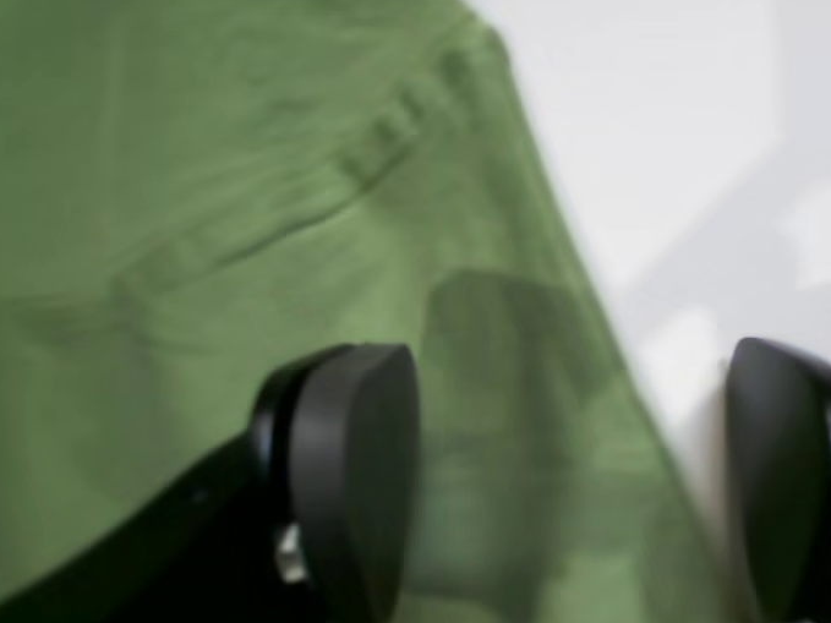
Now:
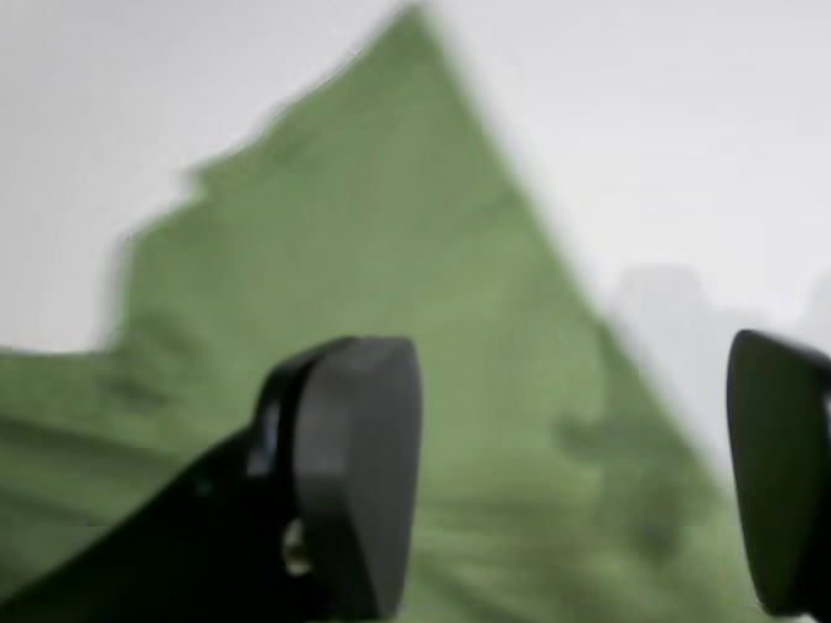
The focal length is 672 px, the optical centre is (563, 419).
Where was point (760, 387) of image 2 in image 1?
on the gripper
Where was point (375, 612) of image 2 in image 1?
on the gripper
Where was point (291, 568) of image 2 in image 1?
on the gripper
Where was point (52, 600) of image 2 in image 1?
on the gripper
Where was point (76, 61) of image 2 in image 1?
out of view
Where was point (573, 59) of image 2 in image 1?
out of view
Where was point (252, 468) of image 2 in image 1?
on the gripper
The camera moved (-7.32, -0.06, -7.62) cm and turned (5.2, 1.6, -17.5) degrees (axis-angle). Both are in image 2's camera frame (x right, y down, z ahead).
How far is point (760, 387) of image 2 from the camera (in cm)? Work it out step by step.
Same point in image 1: it moves with the camera, so can't triangulate
Estimated depth ≈ 10.1 cm
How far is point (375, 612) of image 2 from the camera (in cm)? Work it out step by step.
Same point in image 1: it moves with the camera, so can't triangulate
Estimated depth ≈ 9.2 cm
